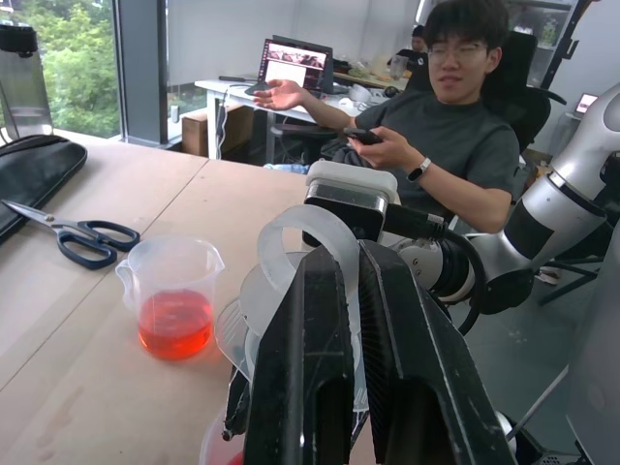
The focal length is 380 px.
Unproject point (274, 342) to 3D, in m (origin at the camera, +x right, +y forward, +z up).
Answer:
(-0.006, 0.064, -0.018)

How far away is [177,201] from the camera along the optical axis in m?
0.59

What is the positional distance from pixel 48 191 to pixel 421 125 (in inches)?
31.72

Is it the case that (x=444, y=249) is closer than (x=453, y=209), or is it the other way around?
(x=444, y=249)

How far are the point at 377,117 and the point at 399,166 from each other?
0.31 meters

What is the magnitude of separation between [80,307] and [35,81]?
478mm

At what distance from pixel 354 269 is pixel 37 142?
674 millimetres

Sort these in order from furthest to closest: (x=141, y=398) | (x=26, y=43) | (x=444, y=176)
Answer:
(x=444, y=176) > (x=26, y=43) > (x=141, y=398)

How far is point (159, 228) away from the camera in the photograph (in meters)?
0.52

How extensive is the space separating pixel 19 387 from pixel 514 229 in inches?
16.70

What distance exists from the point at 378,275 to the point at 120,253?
44.0 cm

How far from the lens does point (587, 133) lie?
29.9cm

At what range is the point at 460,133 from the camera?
3.029 ft

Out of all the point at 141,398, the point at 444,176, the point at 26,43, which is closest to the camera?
the point at 141,398

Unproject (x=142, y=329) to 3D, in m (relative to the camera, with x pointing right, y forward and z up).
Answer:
(-0.141, 0.323, -0.080)

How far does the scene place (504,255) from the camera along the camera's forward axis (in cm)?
34.7

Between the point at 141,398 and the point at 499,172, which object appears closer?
the point at 141,398

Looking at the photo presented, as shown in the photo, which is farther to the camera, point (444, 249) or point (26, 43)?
point (26, 43)

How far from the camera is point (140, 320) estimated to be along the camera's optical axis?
1.047ft

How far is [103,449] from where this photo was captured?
25.7cm

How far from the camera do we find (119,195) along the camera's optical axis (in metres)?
0.58

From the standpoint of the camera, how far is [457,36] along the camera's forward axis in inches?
32.99

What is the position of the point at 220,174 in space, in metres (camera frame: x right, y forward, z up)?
(-0.166, 0.717, 0.113)
